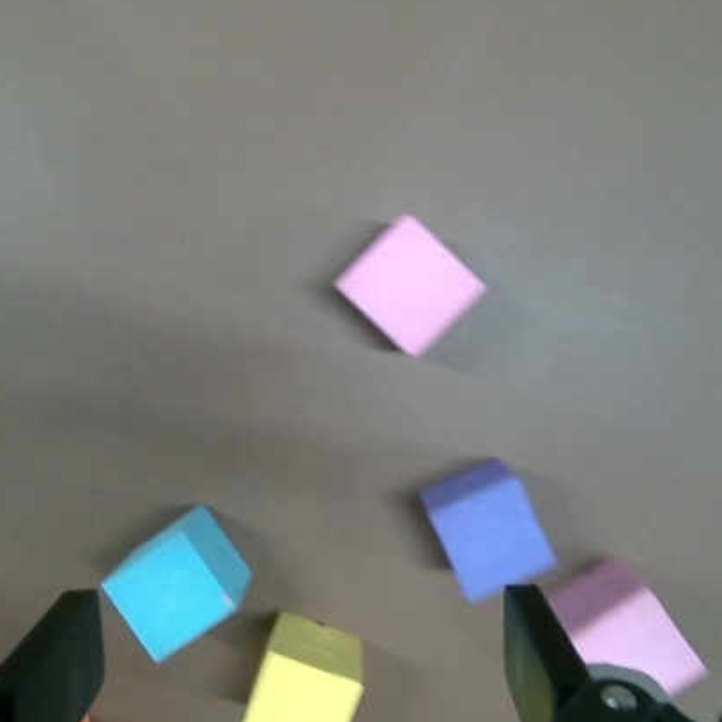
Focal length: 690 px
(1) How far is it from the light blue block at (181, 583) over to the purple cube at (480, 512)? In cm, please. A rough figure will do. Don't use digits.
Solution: eighteen centimetres
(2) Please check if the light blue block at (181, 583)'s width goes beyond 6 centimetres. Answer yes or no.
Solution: yes
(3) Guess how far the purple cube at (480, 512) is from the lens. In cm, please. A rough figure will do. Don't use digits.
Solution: forty-one centimetres
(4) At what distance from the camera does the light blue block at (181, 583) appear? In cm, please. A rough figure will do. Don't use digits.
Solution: forty centimetres
